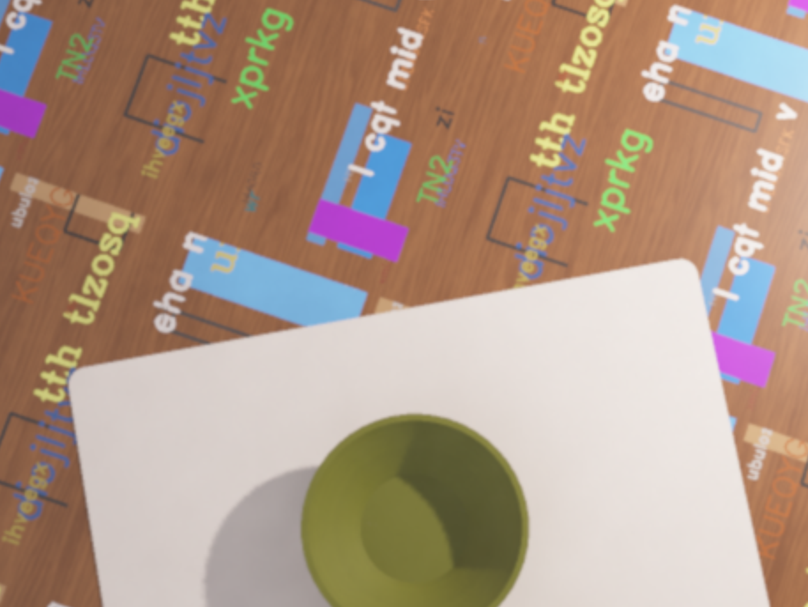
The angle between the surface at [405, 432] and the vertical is 40 degrees.
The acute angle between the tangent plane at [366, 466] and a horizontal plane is 47 degrees.
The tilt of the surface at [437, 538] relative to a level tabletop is 0 degrees.
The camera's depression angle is 79 degrees.
